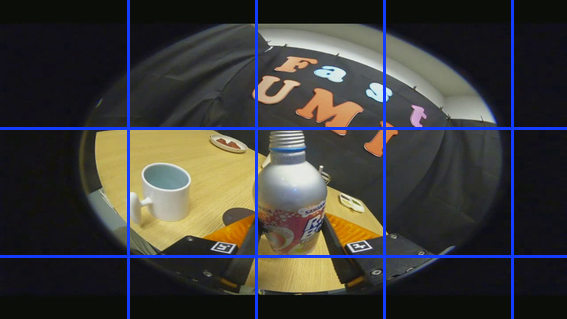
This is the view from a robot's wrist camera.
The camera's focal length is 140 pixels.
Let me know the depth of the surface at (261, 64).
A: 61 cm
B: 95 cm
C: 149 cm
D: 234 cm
B: 95 cm
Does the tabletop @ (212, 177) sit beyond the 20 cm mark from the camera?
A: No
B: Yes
B: Yes
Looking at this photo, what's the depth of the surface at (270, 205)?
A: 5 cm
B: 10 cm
B: 10 cm
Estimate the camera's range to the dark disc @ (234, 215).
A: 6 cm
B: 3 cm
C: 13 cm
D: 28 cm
D: 28 cm
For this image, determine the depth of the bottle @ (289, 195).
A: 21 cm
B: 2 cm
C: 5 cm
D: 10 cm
D: 10 cm
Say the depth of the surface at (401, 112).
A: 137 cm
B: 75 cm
B: 75 cm
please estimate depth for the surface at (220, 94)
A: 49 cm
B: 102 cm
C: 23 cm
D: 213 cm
B: 102 cm
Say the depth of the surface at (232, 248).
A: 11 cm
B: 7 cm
B: 7 cm
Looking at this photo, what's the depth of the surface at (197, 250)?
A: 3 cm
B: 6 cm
B: 6 cm
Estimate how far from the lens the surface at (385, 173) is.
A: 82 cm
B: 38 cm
A: 82 cm
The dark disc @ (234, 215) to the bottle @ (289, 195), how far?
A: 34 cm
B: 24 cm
B: 24 cm
